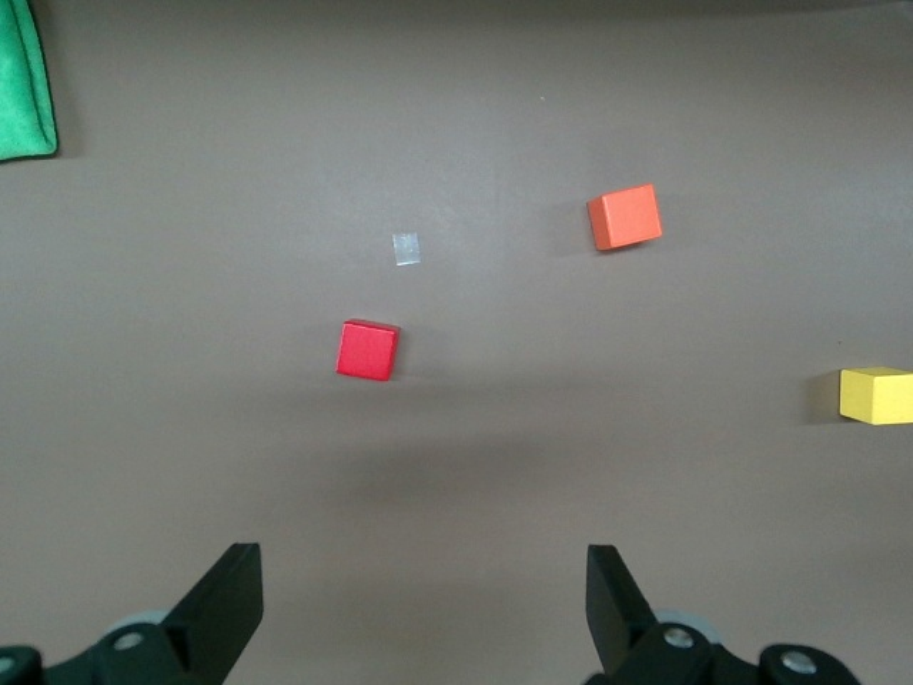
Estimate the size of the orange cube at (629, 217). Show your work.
Actual size ≈ 6.3 cm
Edges: (591, 226), (659, 210)
Size in the image = √((659 − 591)² + (226 − 210)²) = 70 px
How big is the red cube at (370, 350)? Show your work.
Actual size ≈ 5.5 cm
Edges: (338, 345), (397, 355)
Size in the image = √((397 − 338)² + (355 − 345)²) = 60 px
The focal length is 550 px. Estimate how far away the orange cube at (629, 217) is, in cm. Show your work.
Distance from the camera = focal length × actual size / size in the image = 550 × 6.3 / 70 = 49.5 cm
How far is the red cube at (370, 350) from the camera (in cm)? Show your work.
Distance from the camera = focal length × actual size / size in the image = 550 × 5.5 / 60 = 50.4 cm
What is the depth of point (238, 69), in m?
0.520
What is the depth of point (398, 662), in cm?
59.4
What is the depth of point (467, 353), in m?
0.562
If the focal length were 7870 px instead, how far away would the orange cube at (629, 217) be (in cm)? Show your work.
Distance from the camera = focal length × actual size / size in the image = 7870 × 6.3 / 70 = 708.3 cm
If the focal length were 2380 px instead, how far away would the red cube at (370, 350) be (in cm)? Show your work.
Distance from the camera = focal length × actual size / size in the image = 2380 × 5.5 / 60 = 218.2 cm
